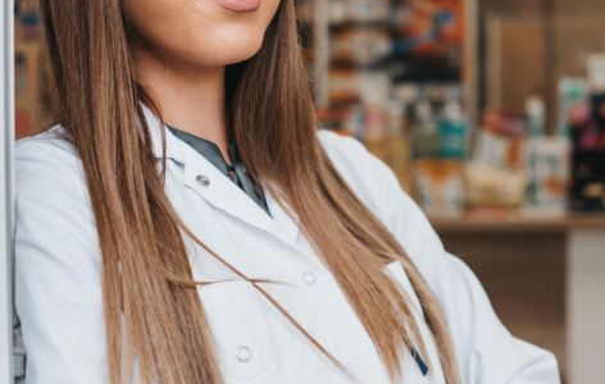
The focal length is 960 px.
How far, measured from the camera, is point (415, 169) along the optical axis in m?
3.70

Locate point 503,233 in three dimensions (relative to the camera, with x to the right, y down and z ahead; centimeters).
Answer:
(63, 13, 299)

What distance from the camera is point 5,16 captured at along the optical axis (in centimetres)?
68

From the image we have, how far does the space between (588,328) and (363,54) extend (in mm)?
2867

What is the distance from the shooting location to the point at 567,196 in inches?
143

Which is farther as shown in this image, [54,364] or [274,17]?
[274,17]

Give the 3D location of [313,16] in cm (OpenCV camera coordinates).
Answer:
(7, -102, 554)

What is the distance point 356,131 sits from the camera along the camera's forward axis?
4152mm

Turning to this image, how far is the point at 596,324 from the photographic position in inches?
110

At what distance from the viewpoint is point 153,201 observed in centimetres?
86

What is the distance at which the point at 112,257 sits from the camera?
785 millimetres

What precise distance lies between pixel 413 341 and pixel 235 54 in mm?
339

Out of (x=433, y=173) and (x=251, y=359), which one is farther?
(x=433, y=173)

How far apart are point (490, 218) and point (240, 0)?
2340 millimetres

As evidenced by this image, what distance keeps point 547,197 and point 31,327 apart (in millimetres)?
3191

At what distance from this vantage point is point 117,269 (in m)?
0.78

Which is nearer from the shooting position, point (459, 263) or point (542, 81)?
point (459, 263)

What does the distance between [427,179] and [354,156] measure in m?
2.49

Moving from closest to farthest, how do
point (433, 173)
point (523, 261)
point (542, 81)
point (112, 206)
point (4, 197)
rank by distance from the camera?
point (4, 197)
point (112, 206)
point (523, 261)
point (433, 173)
point (542, 81)

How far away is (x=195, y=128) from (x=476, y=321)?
0.39 m

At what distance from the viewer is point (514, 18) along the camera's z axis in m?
5.08

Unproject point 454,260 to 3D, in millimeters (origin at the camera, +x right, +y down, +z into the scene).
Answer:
(183, 83, 1141)

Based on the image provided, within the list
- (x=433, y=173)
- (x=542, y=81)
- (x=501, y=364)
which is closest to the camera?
(x=501, y=364)
